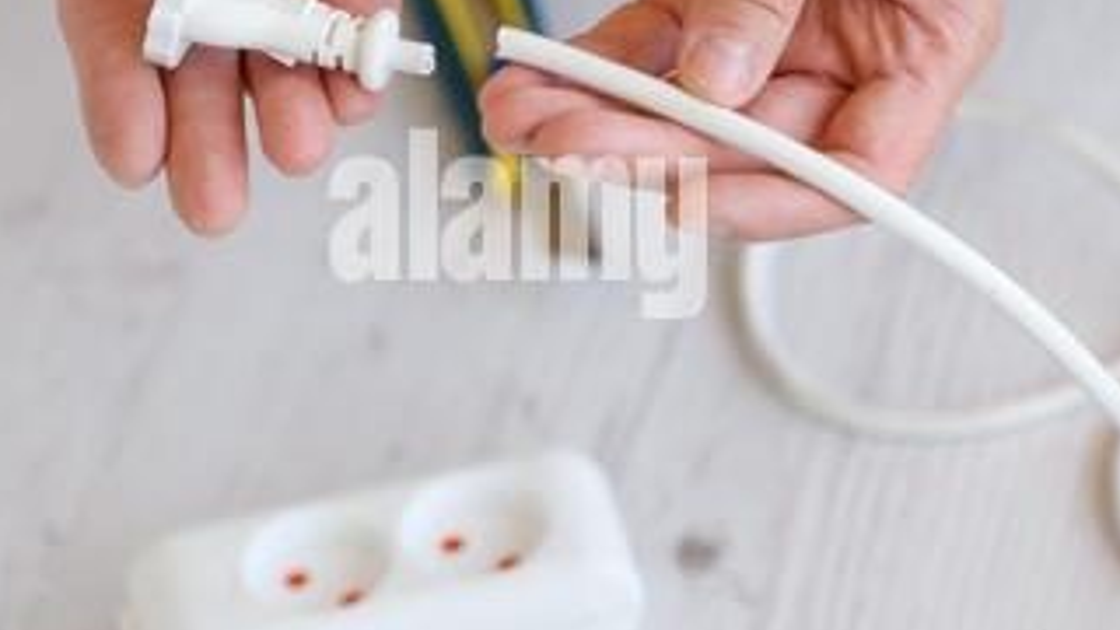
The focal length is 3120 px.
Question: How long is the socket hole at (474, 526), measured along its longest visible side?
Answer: 3.9 cm end to end.

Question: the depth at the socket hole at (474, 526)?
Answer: 84.8 cm.

